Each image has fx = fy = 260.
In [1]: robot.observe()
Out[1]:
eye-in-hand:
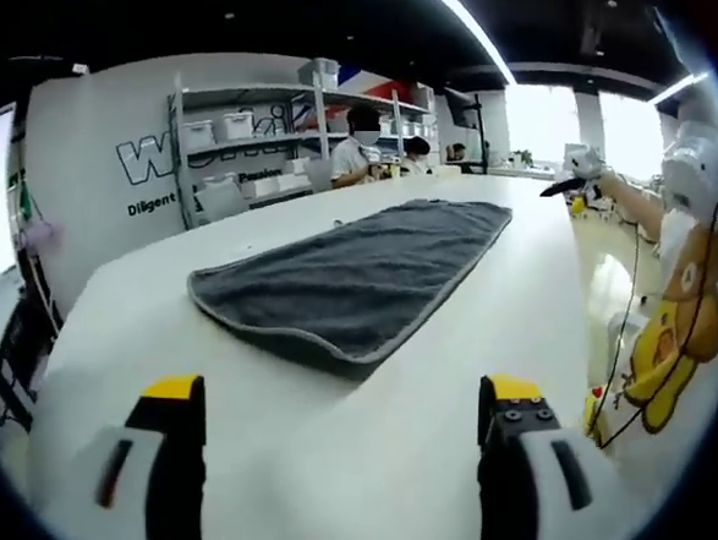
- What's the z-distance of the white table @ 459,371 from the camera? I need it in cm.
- Roughly 18.0 cm.
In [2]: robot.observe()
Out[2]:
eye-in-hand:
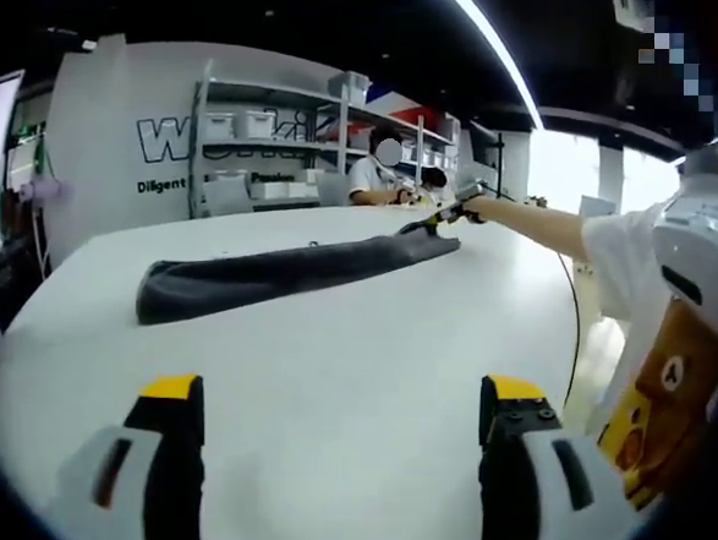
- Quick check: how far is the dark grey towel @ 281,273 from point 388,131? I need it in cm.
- Roughly 177.9 cm.
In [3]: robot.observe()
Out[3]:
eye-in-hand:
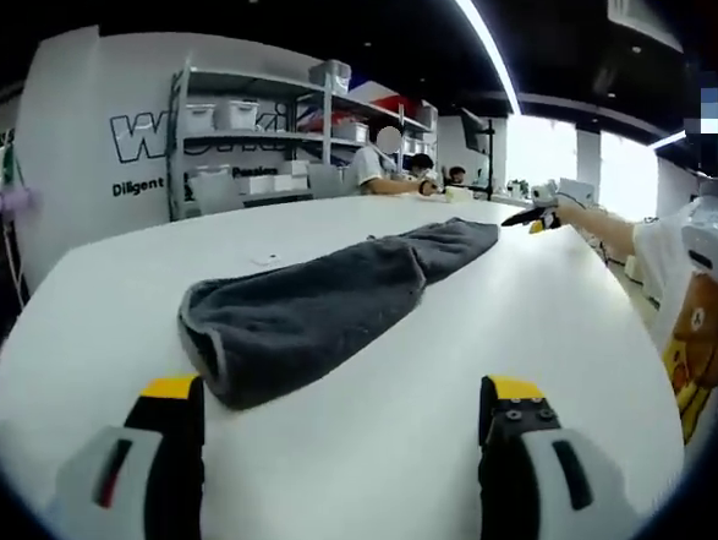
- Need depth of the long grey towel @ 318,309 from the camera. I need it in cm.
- Roughly 22.7 cm.
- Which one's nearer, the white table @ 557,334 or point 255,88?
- The white table @ 557,334.
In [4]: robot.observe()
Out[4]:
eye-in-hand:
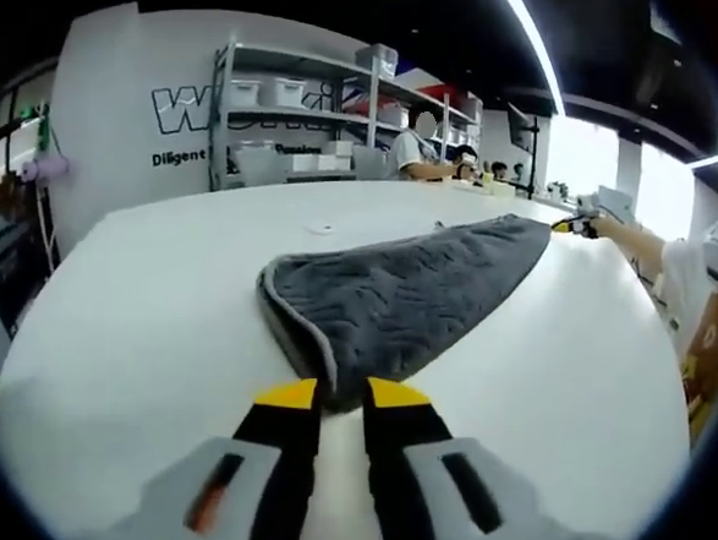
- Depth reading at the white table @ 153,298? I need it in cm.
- Roughly 20.2 cm.
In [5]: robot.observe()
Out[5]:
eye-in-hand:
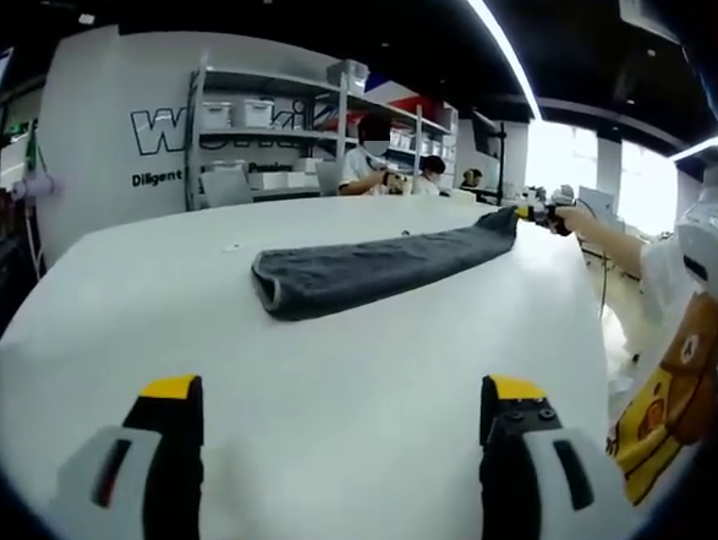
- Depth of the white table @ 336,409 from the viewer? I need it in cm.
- Roughly 15.6 cm.
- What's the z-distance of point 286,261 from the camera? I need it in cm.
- Roughly 35.1 cm.
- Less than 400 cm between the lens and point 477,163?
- No.
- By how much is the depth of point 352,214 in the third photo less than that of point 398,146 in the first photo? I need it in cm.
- 306.1 cm.
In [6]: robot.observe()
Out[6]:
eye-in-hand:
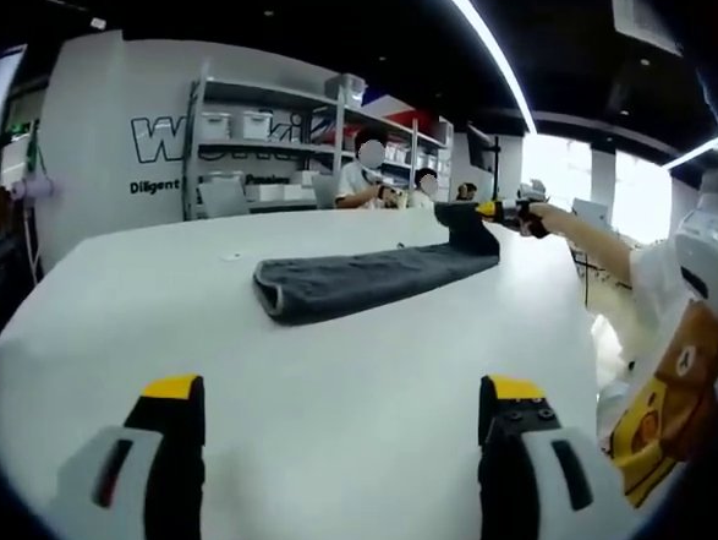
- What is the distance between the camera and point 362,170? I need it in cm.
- Roughly 182.2 cm.
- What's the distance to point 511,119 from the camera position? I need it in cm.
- Roughly 466.9 cm.
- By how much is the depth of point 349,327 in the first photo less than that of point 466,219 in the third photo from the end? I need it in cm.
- 36.8 cm.
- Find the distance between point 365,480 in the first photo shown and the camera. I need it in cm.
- Roughly 11.1 cm.
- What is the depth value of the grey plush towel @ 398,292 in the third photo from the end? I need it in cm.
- Roughly 21.8 cm.
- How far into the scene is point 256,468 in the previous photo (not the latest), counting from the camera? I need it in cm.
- Roughly 10.5 cm.
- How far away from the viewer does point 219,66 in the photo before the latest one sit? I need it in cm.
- Roughly 178.2 cm.
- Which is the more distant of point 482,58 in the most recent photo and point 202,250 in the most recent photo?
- Point 482,58 in the most recent photo.
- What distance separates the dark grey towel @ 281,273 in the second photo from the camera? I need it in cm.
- Roughly 35.5 cm.
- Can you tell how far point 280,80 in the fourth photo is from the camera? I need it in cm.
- Roughly 155.9 cm.
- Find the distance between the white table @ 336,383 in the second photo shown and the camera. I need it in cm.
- Roughly 20.1 cm.
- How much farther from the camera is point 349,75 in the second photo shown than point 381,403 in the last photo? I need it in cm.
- 228.7 cm.
